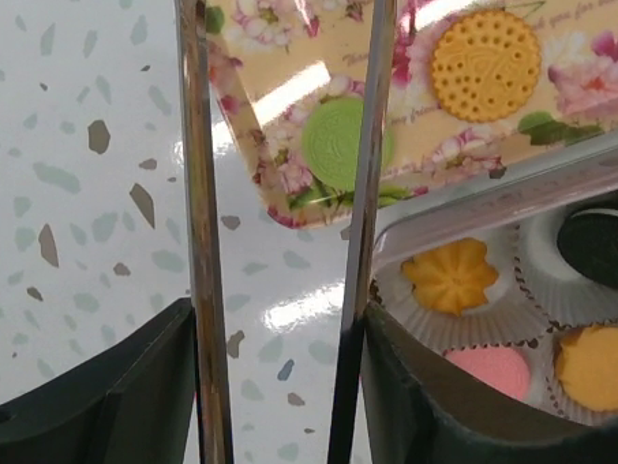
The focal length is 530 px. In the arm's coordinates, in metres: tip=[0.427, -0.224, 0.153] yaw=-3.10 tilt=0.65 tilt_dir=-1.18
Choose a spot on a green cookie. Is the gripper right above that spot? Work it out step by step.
Green cookie: pixel (330, 135)
Where the gripper would land: (347, 217)
Gap right in the image ≈ -0.010 m
Gap up in the image ≈ 0.038 m
Image right, in the arm's axes = (cos(yaw), sin(yaw)) = (cos(-3.10), sin(-3.10)) = (-0.999, -0.042)
Image up, in the arm's axes = (-sin(yaw), cos(yaw)) = (0.042, -0.999)
Move = gap right × image right + gap up × image up = -0.010 × (-0.999, -0.042) + 0.038 × (0.042, -0.999) = (0.012, -0.038) m
Target = tip + move = (0.427, -0.224) + (0.012, -0.038) = (0.439, -0.262) m
Length of the move = √(0.012² + (-0.038)²) = 0.040 m
Lined up (within 0.02 m)? 0.040 ≥ 0.02, so no
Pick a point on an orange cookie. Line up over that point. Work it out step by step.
Orange cookie: pixel (484, 71)
Where the gripper would land: (347, 217)
Gap right in the image ≈ 0.058 m
Gap up in the image ≈ 0.069 m
Image right, in the arm's axes = (cos(yaw), sin(yaw)) = (cos(-3.10), sin(-3.10)) = (-0.999, -0.042)
Image up, in the arm's axes = (-sin(yaw), cos(yaw)) = (0.042, -0.999)
Move = gap right × image right + gap up × image up = 0.058 × (-0.999, -0.042) + 0.069 × (0.042, -0.999) = (-0.055, -0.071) m
Target = tip + move = (0.427, -0.224) + (-0.055, -0.071) = (0.372, -0.295) m
Length of the move = √((-0.055)² + (-0.071)²) = 0.090 m
Lined up before moving (within 0.02 m)? 0.090 ≥ 0.02, so no
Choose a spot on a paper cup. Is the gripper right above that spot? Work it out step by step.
Paper cup: pixel (509, 320)
Where the gripper would land: (347, 217)
Gap right in the image ≈ 0.078 m
Gap up in the image ≈ -0.042 m
Image right, in the arm's axes = (cos(yaw), sin(yaw)) = (cos(-3.10), sin(-3.10)) = (-0.999, -0.042)
Image up, in the arm's axes = (-sin(yaw), cos(yaw)) = (0.042, -0.999)
Move = gap right × image right + gap up × image up = 0.078 × (-0.999, -0.042) + (-0.042) × (0.042, -0.999) = (-0.080, 0.039) m
Target = tip + move = (0.427, -0.224) + (-0.080, 0.039) = (0.347, -0.185) m
Length of the move = √((-0.080)² + 0.039²) = 0.089 m
Lined up (within 0.02 m)? 0.089 ≥ 0.02, so no
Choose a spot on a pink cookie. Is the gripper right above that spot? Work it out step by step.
Pink cookie: pixel (499, 367)
Where the gripper would land: (347, 217)
Gap right in the image ≈ 0.078 m
Gap up in the image ≈ -0.073 m
Image right, in the arm's axes = (cos(yaw), sin(yaw)) = (cos(-3.10), sin(-3.10)) = (-0.999, -0.042)
Image up, in the arm's axes = (-sin(yaw), cos(yaw)) = (0.042, -0.999)
Move = gap right × image right + gap up × image up = 0.078 × (-0.999, -0.042) + (-0.073) × (0.042, -0.999) = (-0.081, 0.070) m
Target = tip + move = (0.427, -0.224) + (-0.081, 0.070) = (0.346, -0.154) m
Length of the move = √((-0.081)² + 0.070²) = 0.107 m
Lined up (within 0.02 m)? 0.107 ≥ 0.02, so no
